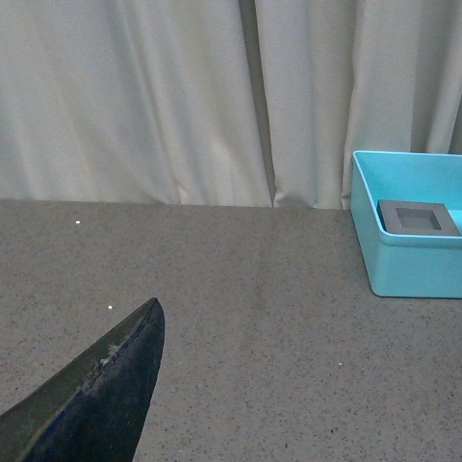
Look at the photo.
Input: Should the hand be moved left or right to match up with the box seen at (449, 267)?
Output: Right, as far as I can tell.
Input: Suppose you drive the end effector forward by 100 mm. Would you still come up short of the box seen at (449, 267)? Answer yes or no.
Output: yes
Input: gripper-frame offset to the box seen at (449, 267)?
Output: Move 188 mm to the right, 191 mm down and 296 mm forward.
